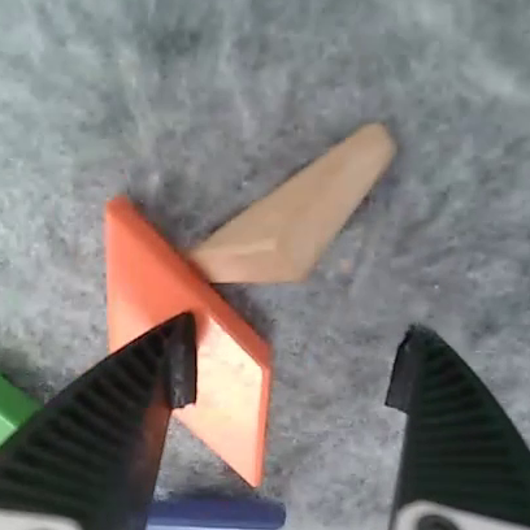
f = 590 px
(1) Need to know how long the tan triangle located at column 273, row 242 is before moving on. (in centimeters) A rough figure will do. Just the number.
Solution: 4
